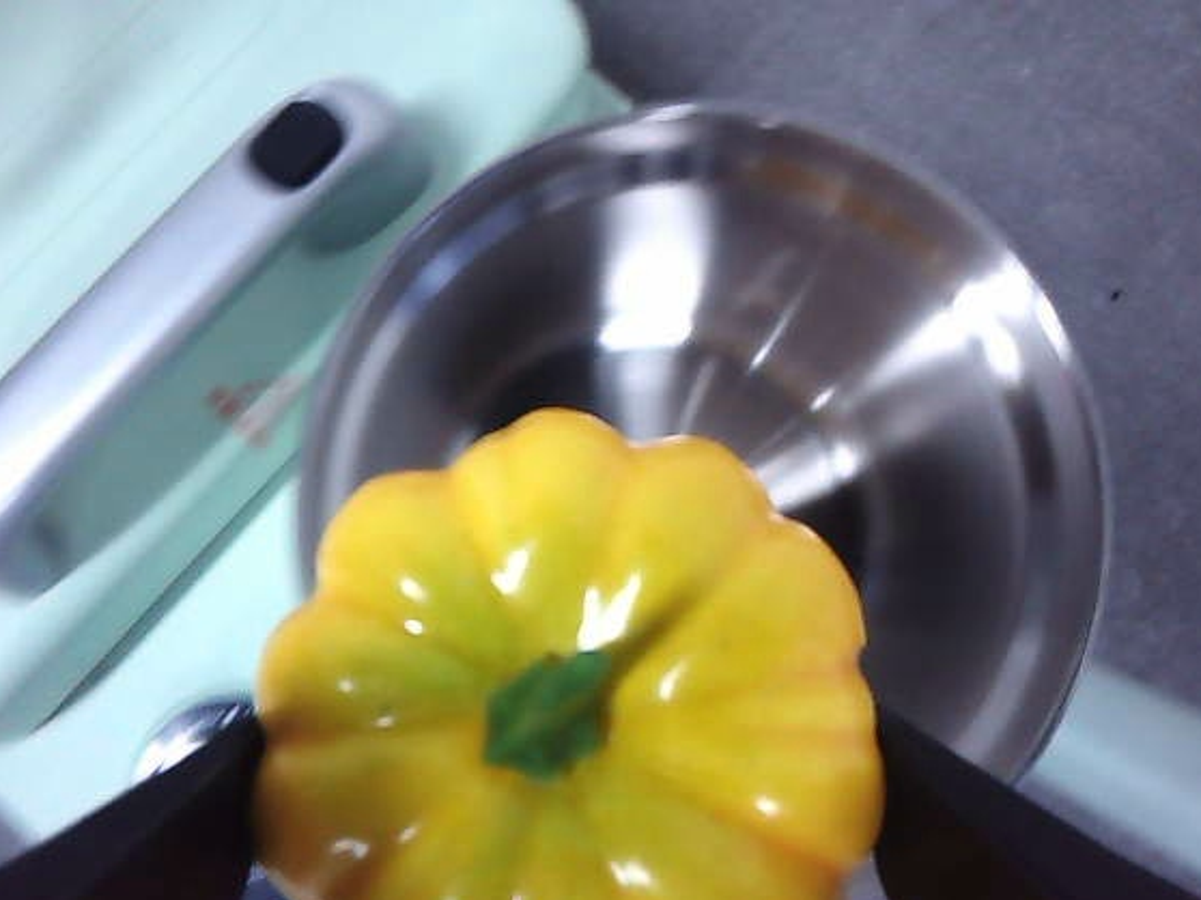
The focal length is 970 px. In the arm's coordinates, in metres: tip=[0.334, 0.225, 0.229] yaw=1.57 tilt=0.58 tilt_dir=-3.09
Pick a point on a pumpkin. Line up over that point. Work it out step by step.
Pumpkin: pixel (577, 743)
Going straight down, the gripper lands at: (567, 747)
Offset right in the image: about 0.002 m
Offset up in the image: about 0.001 m
Image right, in the arm's axes = (cos(yaw), sin(yaw)) = (cos(1.57), sin(1.57)) = (0.001, 1.000)
Image up, in the arm's axes = (-sin(yaw), cos(yaw)) = (-1.000, 0.001)
Move = offset right * image right + offset up * image up = 0.002 * (0.001, 1.000) + 0.001 * (-1.000, 0.001) = (-0.001, 0.002) m
Goal = tip + move = (0.334, 0.225) + (-0.001, 0.002) = (0.333, 0.227) m
Length of the move = sqrt((-0.001)^2 + 0.002^2) = 0.002 m
Lined up before moving (within 0.02 m)? 0.002 < 0.02, so yes
